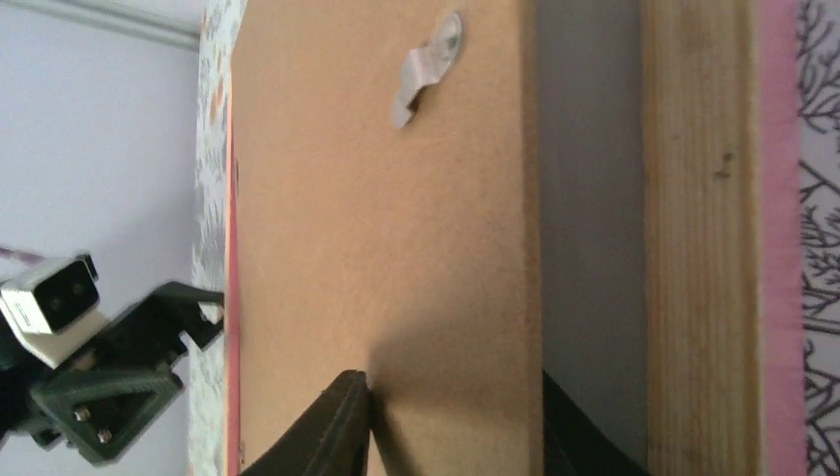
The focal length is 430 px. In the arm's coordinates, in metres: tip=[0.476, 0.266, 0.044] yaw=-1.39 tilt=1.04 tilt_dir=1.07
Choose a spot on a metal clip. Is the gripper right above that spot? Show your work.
Metal clip: at (430, 59)
Spot straight below the gripper: (430, 393)
Offset right in the image: about 0.018 m
Offset up in the image: about 0.067 m
Image right, in the arm's axes = (cos(yaw), sin(yaw)) = (cos(-1.39), sin(-1.39)) = (0.180, -0.984)
Image up, in the arm's axes = (-sin(yaw), cos(yaw)) = (0.984, 0.180)
Move = offset right * image right + offset up * image up = 0.018 * (0.180, -0.984) + 0.067 * (0.984, 0.180) = (0.069, -0.006) m
Goal = tip + move = (0.476, 0.266) + (0.069, -0.006) = (0.545, 0.260) m
Length of the move = sqrt(0.069^2 + (-0.006)^2) = 0.069 m
Lined up (within 0.02 m)? 0.069 >= 0.02, so no
